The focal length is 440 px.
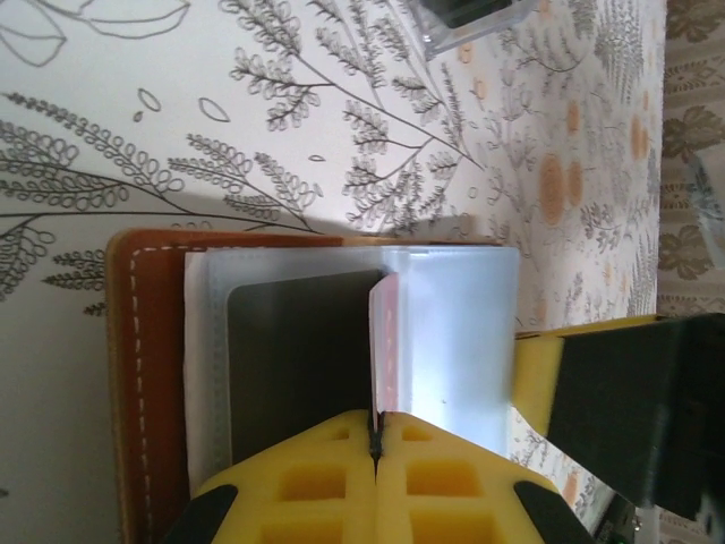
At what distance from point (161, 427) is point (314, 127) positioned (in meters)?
0.08

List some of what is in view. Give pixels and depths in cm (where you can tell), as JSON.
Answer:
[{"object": "clear sleeves", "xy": [459, 329]}, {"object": "dark grey card", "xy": [300, 353], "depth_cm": 9.5}, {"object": "red credit card", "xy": [384, 341], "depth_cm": 11.6}]

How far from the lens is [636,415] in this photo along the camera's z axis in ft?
0.45

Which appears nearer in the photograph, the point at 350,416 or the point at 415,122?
the point at 350,416

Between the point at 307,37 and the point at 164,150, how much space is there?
4.9cm

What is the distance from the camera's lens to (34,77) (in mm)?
69

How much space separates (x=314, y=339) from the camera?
9.8 cm

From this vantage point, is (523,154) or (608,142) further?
(608,142)

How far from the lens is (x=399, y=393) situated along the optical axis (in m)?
0.13

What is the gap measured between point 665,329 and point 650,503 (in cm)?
5.5

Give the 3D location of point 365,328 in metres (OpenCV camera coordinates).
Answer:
(0.000, 0.014, 0.111)

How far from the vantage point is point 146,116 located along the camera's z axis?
82 mm

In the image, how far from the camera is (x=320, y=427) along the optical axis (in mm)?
81

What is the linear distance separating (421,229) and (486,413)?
70mm

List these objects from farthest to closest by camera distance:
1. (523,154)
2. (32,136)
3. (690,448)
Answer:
(523,154) > (690,448) > (32,136)

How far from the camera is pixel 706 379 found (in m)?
0.14

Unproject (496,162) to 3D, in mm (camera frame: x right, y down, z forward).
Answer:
(56, -47, 190)

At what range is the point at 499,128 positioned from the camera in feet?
0.62
